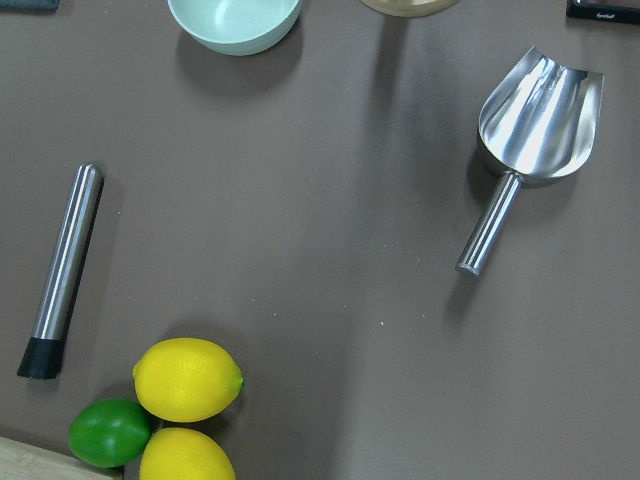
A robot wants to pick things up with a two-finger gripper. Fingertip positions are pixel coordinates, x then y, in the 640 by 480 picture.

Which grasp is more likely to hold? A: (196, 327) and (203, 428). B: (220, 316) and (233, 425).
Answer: A

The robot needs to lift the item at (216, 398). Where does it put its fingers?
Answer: [[182, 325], [199, 433]]

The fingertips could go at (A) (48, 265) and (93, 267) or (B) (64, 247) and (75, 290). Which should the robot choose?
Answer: A

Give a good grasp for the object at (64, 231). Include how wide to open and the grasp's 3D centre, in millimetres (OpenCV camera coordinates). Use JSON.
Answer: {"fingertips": [[40, 285], [100, 247]], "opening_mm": 68, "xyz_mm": [-243, 27, 448]}

